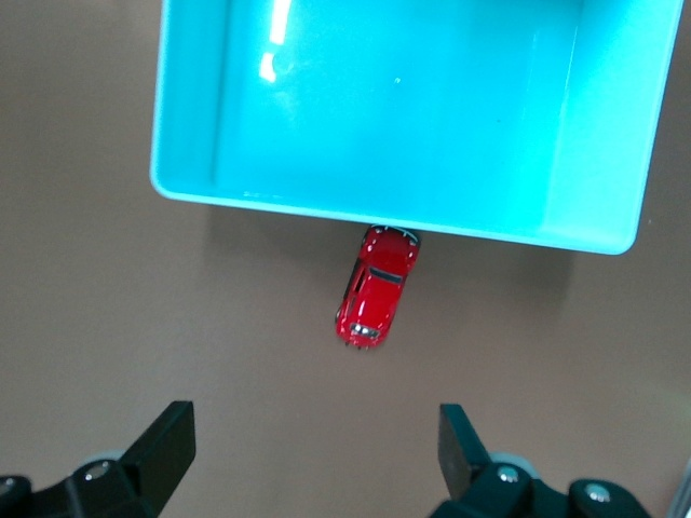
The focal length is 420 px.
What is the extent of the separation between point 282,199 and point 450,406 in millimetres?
247

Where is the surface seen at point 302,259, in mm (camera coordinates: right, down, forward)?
(-39, -1, 360)

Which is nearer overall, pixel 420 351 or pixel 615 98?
pixel 615 98

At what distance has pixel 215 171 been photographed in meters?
0.340

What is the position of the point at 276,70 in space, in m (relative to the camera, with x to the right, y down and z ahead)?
(-0.058, -0.155, 0.339)

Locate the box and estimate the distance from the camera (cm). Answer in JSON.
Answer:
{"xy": [411, 108], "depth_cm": 34.5}

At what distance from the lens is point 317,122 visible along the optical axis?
1.129 ft

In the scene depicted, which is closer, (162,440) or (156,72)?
(162,440)

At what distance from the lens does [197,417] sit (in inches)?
14.94

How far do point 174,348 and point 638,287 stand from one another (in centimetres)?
42.3

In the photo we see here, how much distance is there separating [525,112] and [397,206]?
13.3 centimetres

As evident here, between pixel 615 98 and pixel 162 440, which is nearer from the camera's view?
pixel 162 440

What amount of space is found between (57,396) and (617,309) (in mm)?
512

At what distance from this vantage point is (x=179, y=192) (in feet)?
0.904

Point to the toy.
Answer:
(378, 286)

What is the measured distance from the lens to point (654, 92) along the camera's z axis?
267 millimetres

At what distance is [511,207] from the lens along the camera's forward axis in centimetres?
35.9

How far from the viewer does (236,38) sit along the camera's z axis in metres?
0.334

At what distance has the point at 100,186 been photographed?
0.343 meters
